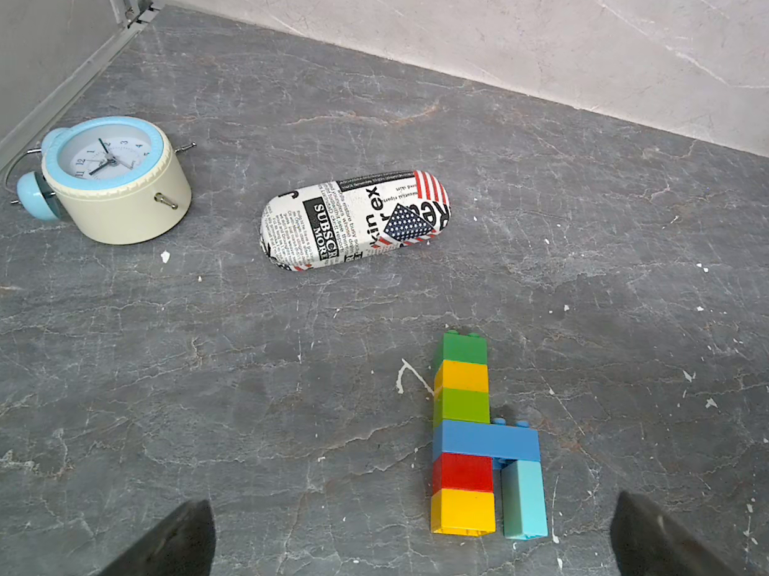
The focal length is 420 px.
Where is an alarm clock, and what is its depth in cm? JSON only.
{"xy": [110, 180], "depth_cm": 28.7}
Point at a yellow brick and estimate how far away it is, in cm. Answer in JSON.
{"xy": [462, 511], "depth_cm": 23.8}
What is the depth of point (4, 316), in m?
0.280
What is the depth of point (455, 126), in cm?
47.0
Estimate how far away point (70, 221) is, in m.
0.324
